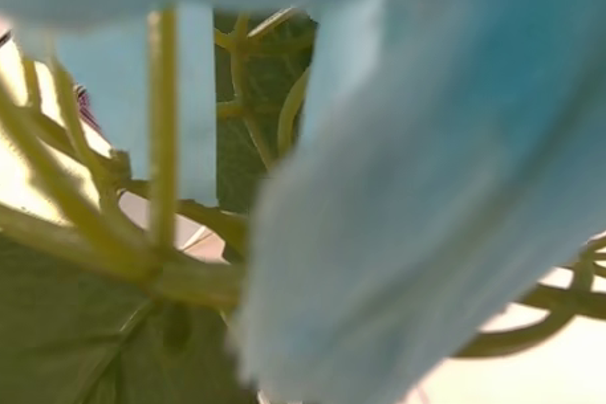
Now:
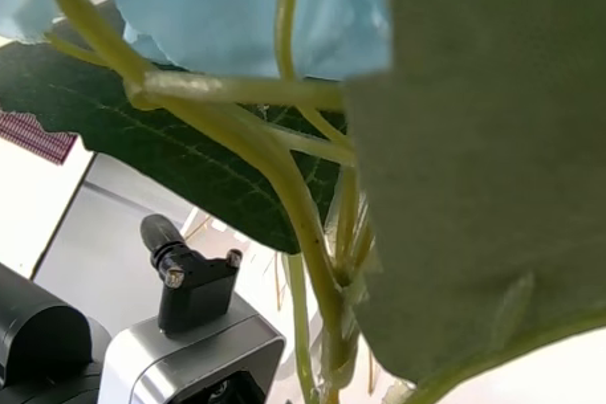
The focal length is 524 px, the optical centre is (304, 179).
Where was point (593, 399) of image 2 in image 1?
out of view
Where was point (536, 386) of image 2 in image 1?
out of view
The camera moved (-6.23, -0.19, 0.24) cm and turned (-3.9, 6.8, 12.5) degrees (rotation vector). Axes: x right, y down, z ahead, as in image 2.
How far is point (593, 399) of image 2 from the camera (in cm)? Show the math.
Same point in image 1: out of view, so can't triangulate
Estimated depth ≈ 36.1 cm
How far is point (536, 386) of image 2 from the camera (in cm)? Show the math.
Same point in image 1: out of view, so can't triangulate
Estimated depth ≈ 39.4 cm
